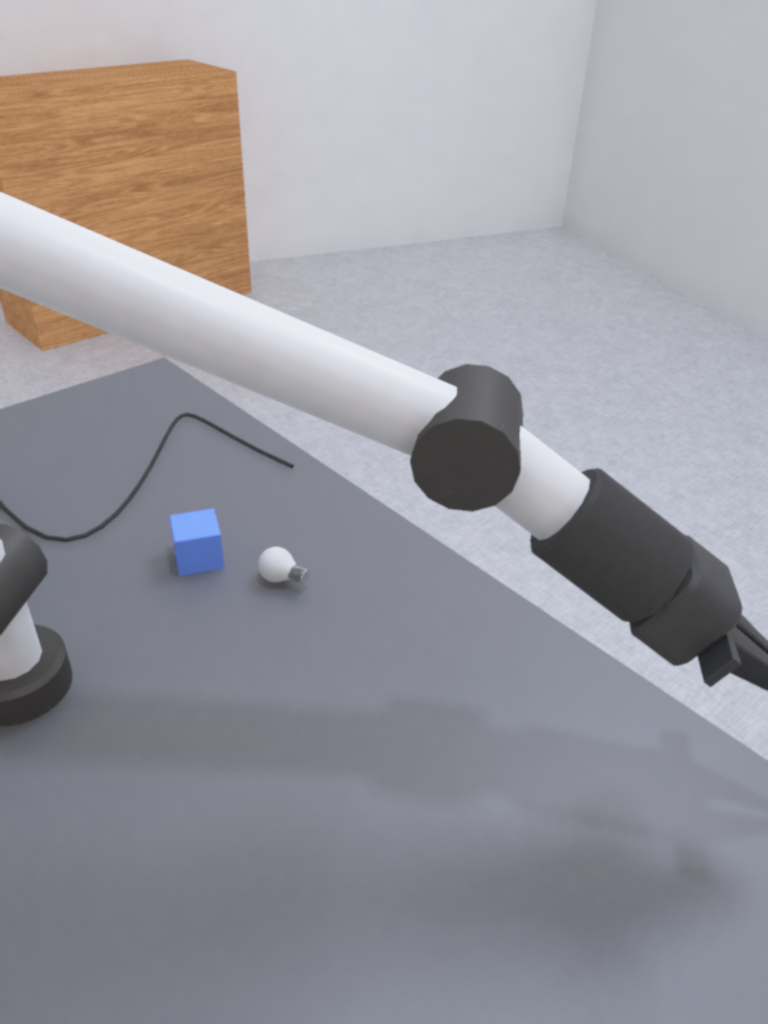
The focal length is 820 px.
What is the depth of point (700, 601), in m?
0.457
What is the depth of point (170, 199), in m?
2.950
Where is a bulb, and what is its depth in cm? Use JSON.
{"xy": [281, 566], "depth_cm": 72.2}
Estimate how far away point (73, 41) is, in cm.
295.4
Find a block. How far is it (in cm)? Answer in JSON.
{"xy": [197, 542], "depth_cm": 72.8}
